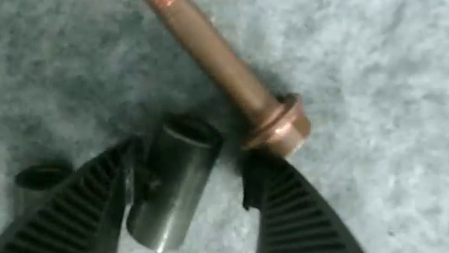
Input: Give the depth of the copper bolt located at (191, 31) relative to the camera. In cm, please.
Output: About 12.0 centimeters.
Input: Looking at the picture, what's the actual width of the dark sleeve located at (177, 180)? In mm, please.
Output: Probably around 17 millimeters.
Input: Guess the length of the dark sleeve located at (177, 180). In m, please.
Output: Maybe 0.039 meters.
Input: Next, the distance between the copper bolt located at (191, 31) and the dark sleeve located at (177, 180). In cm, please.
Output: It comes to 4.2 centimeters.
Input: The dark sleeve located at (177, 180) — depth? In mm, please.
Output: Looks like 114 millimeters.
